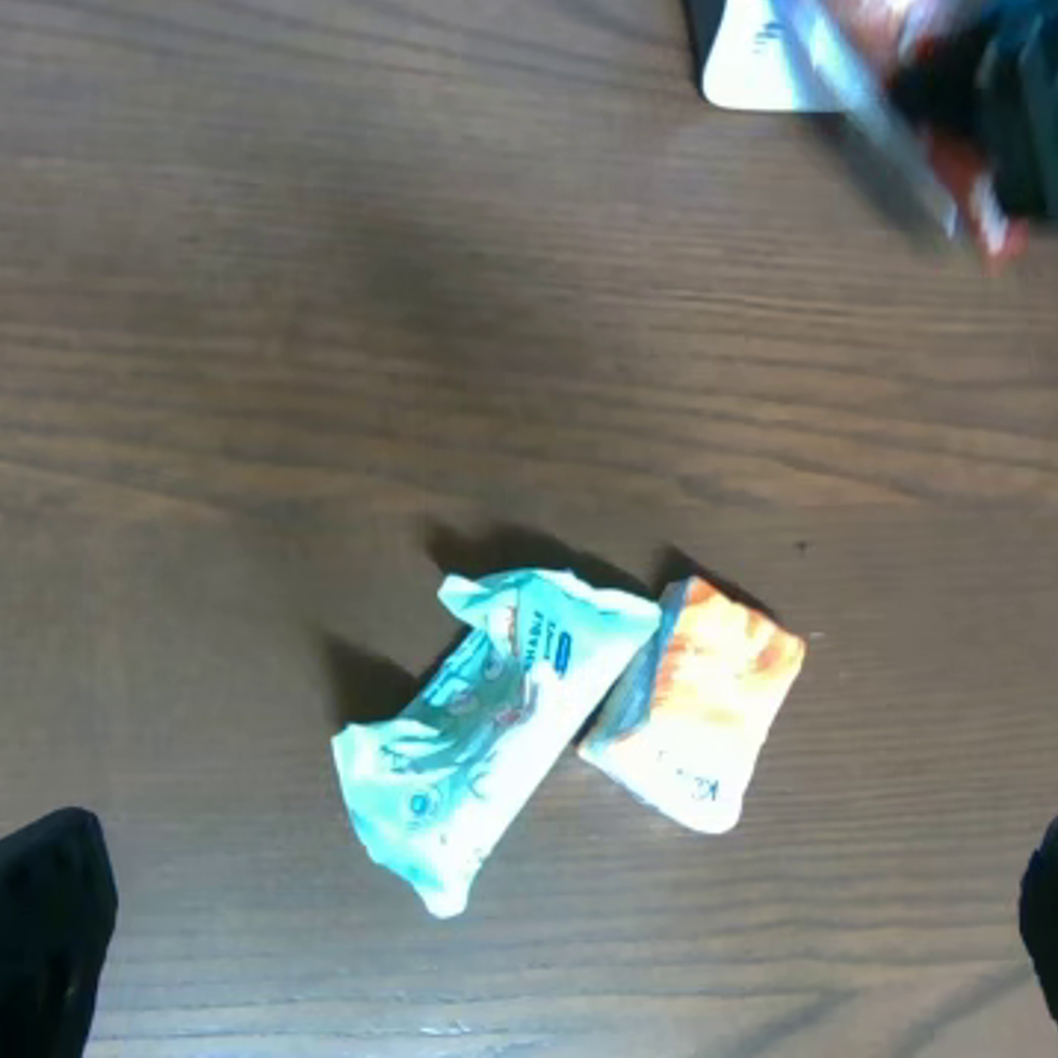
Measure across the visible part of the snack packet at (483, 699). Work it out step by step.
Physical size: about 10.8 cm
Edge pixels: (374, 859), (569, 574)
Apparent size = sqrt((569 - 374)^2 + (859 - 574)^2) = 345 px
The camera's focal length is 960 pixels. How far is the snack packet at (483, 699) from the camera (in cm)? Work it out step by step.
Depth = focal length * physical size / apparent size = 960 * 10.8 / 345 = 30.1 cm
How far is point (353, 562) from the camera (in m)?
0.343
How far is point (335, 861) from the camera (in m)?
0.316
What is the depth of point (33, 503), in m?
0.324
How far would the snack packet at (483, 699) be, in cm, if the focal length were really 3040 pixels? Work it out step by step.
Depth = focal length * physical size / apparent size = 3040 * 10.8 / 345 = 95.2 cm
